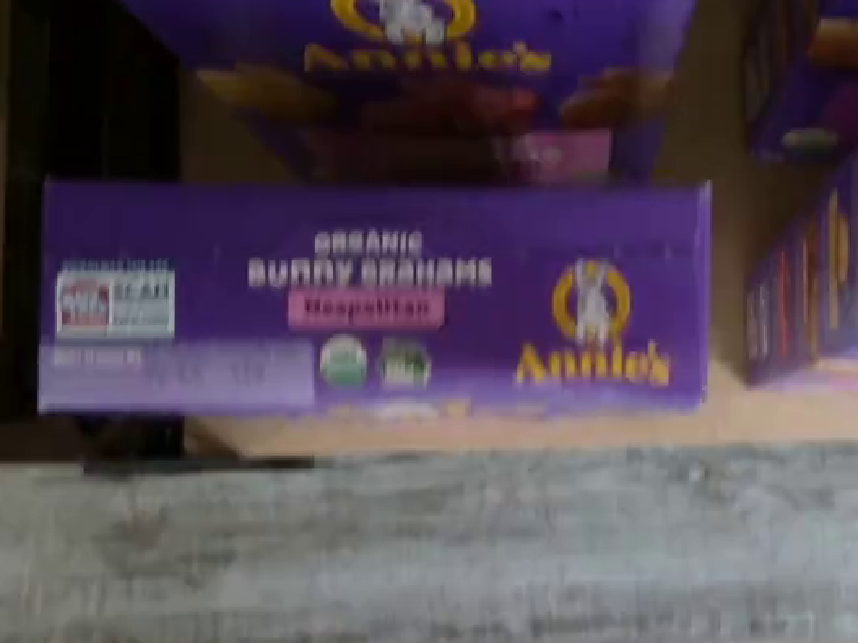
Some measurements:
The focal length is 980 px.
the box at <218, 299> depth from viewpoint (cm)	20
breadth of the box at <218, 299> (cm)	5
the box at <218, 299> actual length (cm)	14
